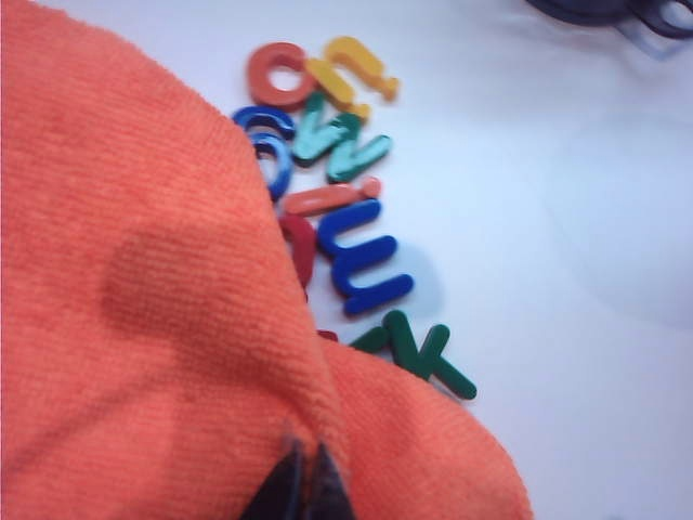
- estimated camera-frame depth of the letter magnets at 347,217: 0.157m
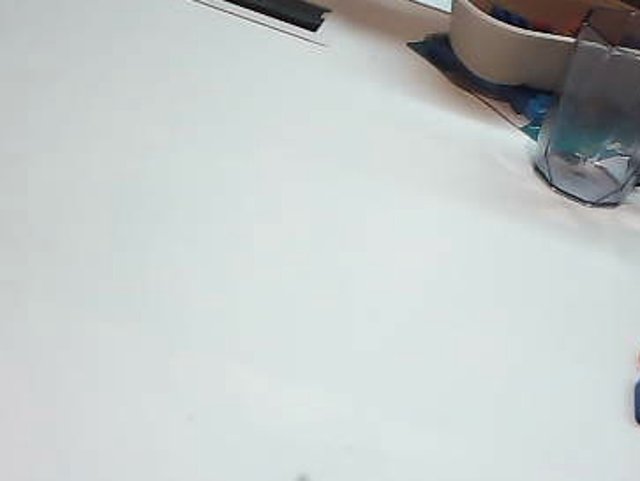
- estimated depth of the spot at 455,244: 0.427m
